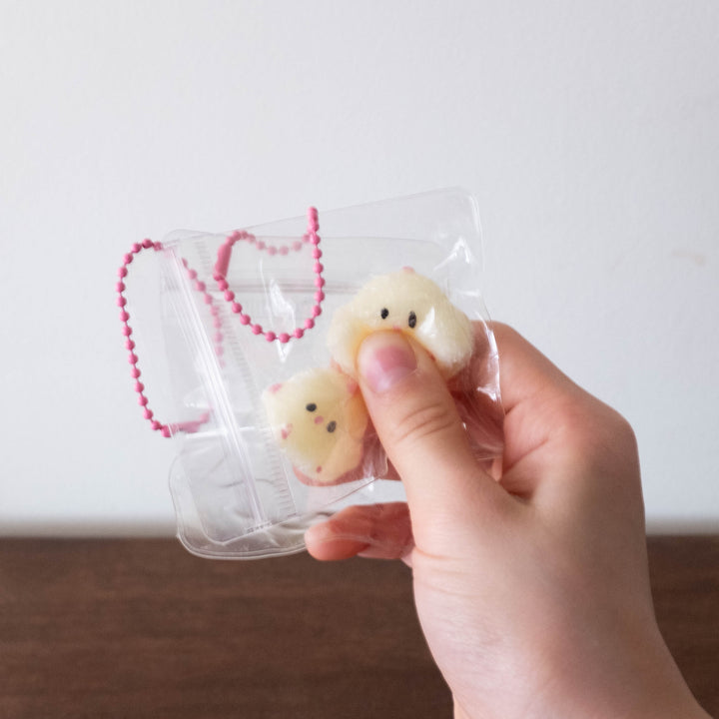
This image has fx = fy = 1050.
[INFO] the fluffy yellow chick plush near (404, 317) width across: 3.8 cm
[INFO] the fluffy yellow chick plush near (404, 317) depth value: 28.7 cm
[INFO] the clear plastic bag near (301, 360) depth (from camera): 29.1 cm
